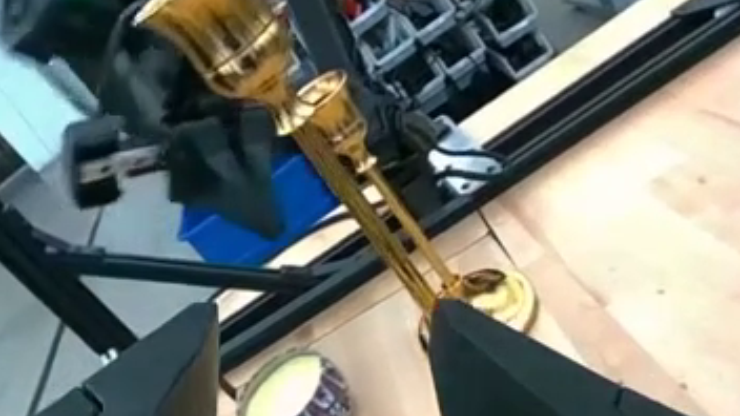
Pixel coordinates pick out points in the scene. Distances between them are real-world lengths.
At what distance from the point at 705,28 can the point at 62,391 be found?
2885 mm

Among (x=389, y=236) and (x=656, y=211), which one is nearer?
(x=389, y=236)

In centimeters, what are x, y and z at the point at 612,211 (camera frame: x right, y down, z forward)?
(20.4, 0.3, 62.3)

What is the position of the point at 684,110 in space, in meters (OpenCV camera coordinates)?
(0.285, -0.090, 0.679)

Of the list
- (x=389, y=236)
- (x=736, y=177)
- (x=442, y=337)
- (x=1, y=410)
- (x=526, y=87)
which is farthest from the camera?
(x=1, y=410)

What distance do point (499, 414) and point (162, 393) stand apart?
0.132 ft

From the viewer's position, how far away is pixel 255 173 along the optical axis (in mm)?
388

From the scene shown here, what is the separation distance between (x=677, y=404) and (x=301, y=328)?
1.273 ft

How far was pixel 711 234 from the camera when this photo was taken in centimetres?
54.8

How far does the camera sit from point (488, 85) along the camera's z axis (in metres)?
2.443

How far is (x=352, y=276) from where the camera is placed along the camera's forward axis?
735mm

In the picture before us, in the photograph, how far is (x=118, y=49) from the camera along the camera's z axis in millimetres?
410

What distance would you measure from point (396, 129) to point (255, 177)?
1.082ft

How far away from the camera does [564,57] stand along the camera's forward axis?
0.860 meters

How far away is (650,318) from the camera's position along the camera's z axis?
0.517 metres

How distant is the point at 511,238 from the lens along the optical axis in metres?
0.670

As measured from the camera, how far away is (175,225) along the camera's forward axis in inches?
138.50

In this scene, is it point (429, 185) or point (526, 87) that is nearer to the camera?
point (429, 185)

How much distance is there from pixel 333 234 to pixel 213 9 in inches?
27.91

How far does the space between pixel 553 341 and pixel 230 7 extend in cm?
25.4

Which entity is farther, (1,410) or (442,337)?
(1,410)

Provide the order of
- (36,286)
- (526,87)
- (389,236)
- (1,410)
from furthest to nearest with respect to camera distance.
(1,410) > (526,87) > (36,286) > (389,236)

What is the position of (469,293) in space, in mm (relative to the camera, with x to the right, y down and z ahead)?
(52, 46, 380)
